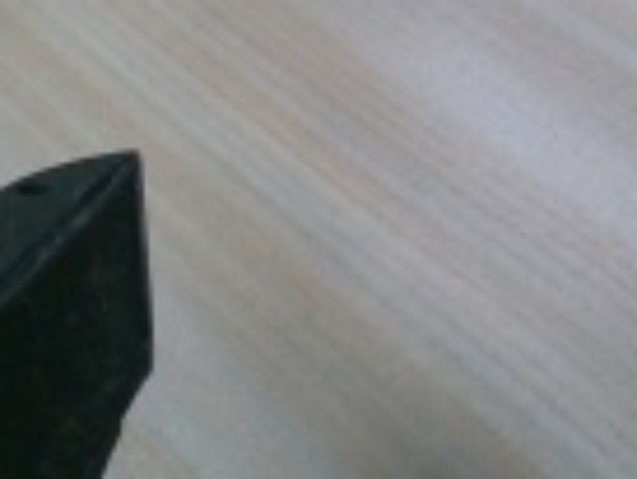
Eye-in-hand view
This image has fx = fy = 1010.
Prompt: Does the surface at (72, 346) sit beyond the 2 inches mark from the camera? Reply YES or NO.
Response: YES

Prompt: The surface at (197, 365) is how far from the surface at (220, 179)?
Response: 1.1 inches

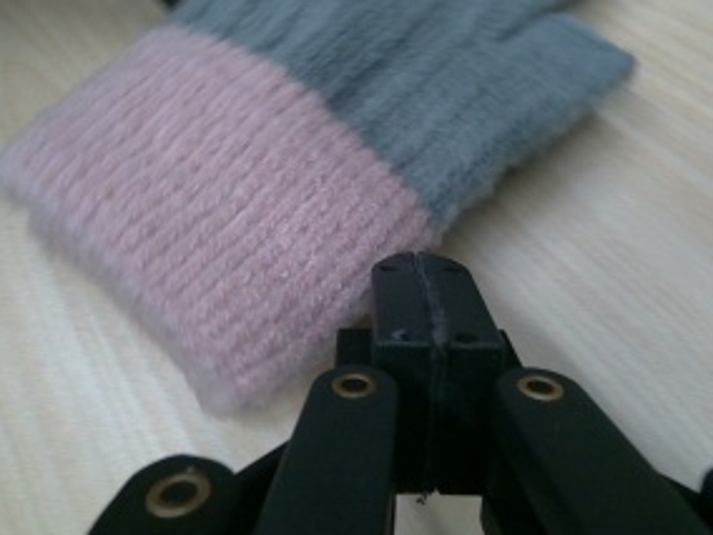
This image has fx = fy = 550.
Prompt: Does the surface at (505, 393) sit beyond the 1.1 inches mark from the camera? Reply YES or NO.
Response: YES

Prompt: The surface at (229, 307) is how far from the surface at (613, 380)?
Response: 3.2 inches

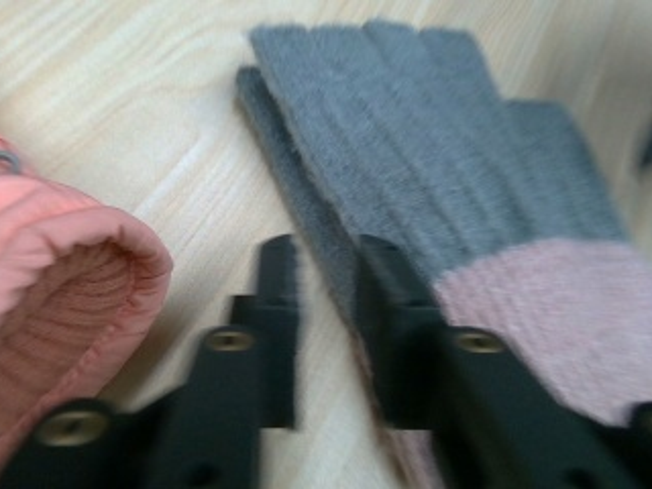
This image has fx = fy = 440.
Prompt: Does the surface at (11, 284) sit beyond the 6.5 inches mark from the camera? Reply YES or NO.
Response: NO

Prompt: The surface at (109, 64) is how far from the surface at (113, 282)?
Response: 3.7 inches

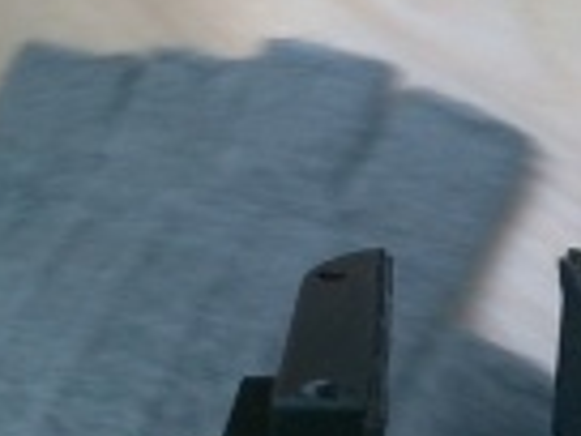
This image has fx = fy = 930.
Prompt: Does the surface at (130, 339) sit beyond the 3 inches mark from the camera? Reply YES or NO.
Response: YES

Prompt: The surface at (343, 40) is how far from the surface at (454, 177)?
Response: 1.4 inches

